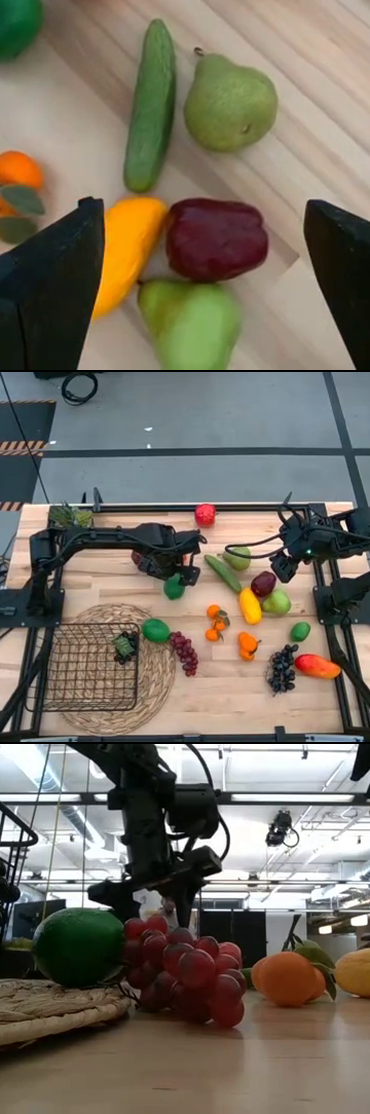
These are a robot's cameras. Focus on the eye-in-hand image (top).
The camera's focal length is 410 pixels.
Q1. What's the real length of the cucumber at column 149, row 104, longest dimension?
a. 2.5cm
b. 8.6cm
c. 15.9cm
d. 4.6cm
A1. c. 15.9cm

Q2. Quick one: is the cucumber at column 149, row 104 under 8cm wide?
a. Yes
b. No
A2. a. Yes

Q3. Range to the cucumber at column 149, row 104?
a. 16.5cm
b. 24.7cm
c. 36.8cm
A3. c. 36.8cm

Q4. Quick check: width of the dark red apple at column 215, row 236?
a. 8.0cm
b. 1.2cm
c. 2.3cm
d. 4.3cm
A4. a. 8.0cm

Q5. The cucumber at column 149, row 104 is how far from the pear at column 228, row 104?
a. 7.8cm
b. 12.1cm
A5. a. 7.8cm

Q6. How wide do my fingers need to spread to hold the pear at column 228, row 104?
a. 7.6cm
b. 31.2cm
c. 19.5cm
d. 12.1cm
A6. a. 7.6cm

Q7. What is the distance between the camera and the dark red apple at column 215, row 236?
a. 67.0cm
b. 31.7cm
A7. b. 31.7cm

